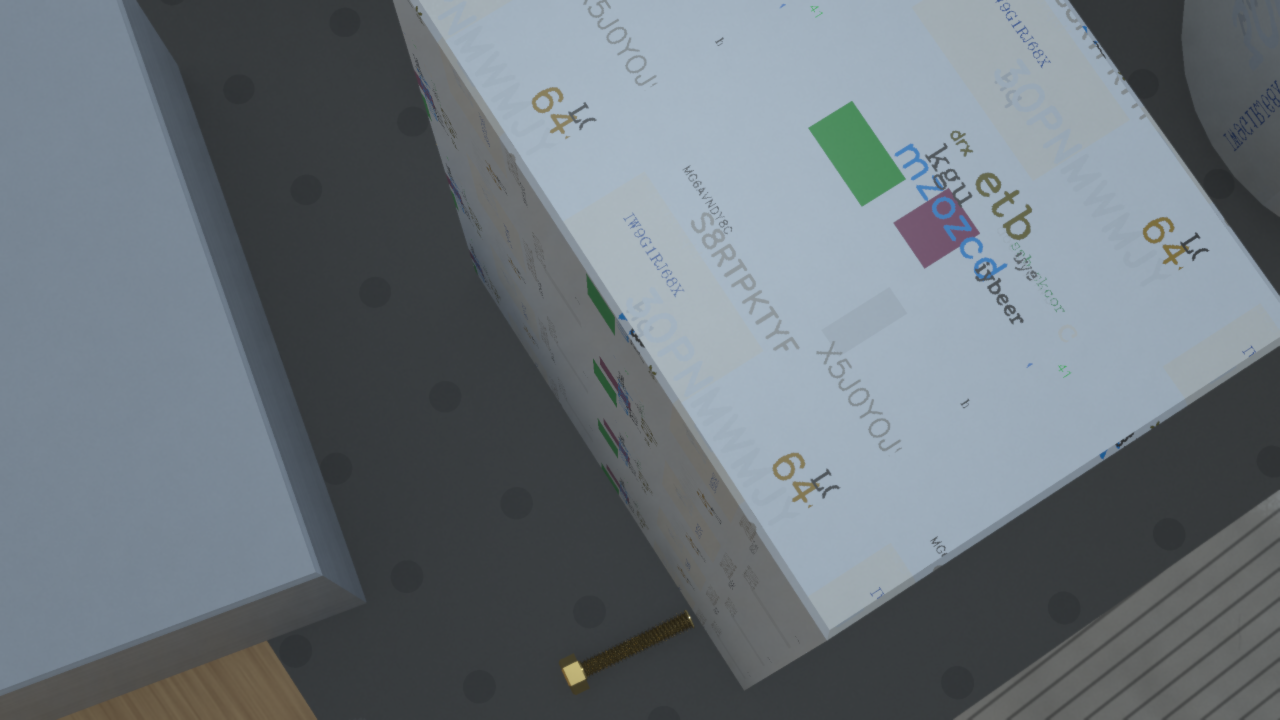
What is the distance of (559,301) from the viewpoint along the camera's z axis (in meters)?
0.29

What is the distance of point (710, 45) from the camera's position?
0.24 meters

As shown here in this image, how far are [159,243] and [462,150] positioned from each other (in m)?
0.08

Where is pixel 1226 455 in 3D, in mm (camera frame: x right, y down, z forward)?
(113, 18, 398)

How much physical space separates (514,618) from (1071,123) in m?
0.18

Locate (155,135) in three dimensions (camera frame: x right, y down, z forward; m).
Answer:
(-0.081, -0.038, 0.346)

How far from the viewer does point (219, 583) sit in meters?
0.33

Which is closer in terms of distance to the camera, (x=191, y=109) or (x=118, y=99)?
(x=118, y=99)

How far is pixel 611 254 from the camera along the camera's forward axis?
23.6 cm

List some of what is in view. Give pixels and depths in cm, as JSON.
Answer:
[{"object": "bolt", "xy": [624, 650], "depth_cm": 38.6}]

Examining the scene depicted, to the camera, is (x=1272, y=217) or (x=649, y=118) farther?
(x=1272, y=217)

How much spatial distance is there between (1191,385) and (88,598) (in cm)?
18.3

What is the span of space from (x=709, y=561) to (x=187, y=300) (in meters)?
0.10

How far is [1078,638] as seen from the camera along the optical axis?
105.3 cm

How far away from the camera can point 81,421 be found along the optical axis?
33.7 cm

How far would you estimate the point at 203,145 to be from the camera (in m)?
0.40

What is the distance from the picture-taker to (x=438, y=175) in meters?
0.41

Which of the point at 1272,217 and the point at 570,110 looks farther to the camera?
the point at 1272,217
